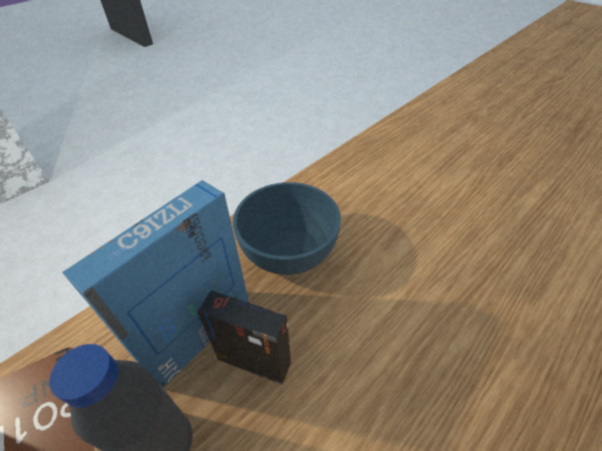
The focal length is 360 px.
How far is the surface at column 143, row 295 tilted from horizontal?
90 deg
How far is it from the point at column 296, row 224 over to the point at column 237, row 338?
19.6 cm
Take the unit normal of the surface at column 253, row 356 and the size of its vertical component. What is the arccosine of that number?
90 deg
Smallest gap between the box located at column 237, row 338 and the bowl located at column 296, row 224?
6.9 cm
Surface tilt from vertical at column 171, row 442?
0 deg
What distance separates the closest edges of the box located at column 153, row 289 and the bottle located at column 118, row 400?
1.9 cm
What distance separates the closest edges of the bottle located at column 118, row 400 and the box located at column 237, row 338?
5.3 cm
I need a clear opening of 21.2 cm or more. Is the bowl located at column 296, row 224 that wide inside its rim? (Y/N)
N
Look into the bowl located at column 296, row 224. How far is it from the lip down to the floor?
5.3 cm
